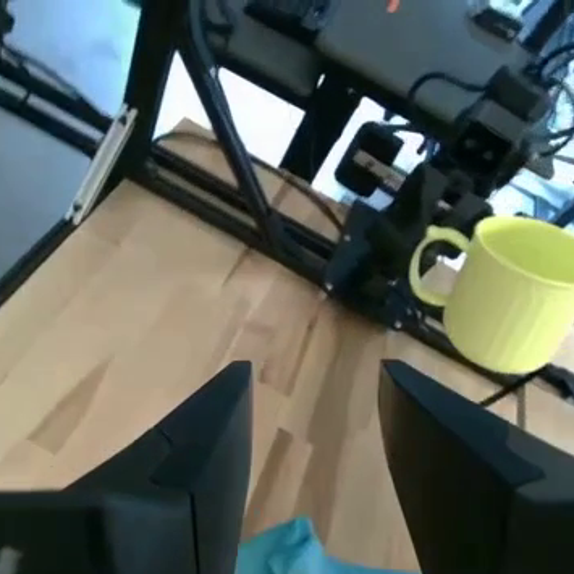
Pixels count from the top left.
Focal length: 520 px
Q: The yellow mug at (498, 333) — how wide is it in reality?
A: 4.9 in
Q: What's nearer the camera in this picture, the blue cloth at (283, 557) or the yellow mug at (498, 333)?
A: the yellow mug
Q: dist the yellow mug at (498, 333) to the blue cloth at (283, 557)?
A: 11.3 in
